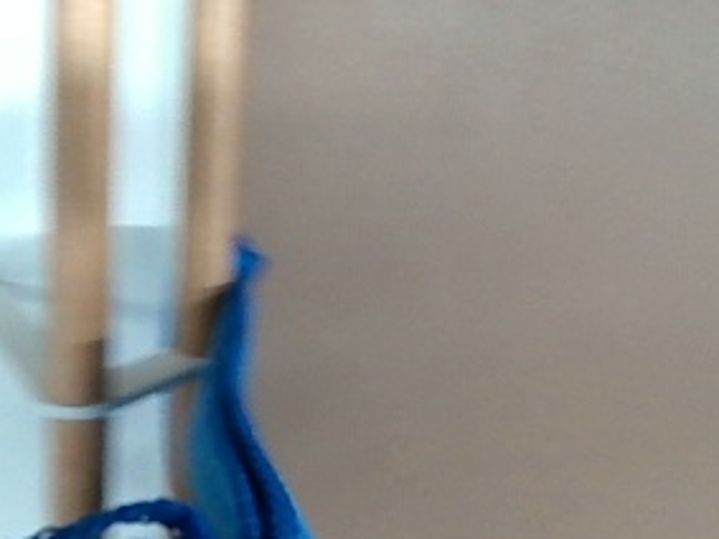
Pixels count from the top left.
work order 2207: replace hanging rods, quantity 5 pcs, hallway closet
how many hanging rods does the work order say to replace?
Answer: it says to replace 5 pcs.
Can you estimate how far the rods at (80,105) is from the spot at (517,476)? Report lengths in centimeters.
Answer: 32.8 cm
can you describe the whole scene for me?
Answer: it's a blurry close-up with a plain greyish-brown surface filling most of the right side. on the left there are two upright tan poles against a bright background, with a flat greyish strip near them. something blue that looks like fabric comes up from the bottom.
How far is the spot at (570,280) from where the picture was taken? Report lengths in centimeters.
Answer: 47.5 cm
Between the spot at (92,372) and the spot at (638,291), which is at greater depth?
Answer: the spot at (638,291)
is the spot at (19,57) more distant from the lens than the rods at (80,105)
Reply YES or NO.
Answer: YES
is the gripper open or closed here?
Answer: can't tell from this view
